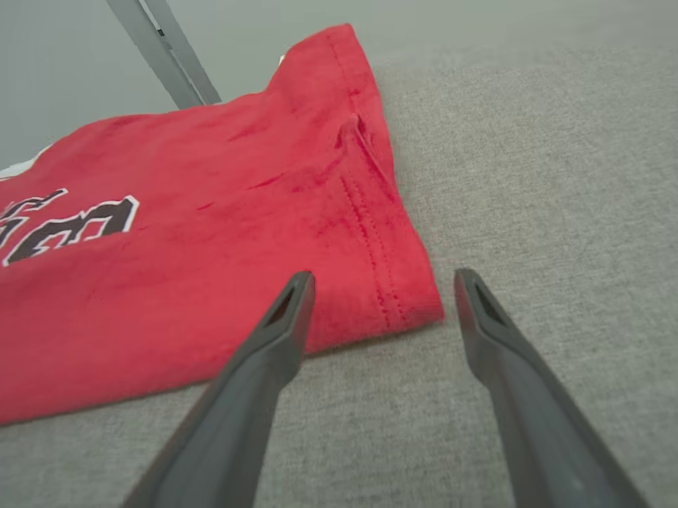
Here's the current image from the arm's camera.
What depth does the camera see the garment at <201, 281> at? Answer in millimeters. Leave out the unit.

147

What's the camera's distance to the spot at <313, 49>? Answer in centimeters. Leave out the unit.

22.9

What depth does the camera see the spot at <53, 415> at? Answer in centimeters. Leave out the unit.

13.5

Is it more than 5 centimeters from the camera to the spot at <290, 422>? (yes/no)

Yes

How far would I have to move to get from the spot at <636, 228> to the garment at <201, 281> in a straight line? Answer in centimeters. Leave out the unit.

16.5

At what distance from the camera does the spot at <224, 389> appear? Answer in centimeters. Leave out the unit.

7.0

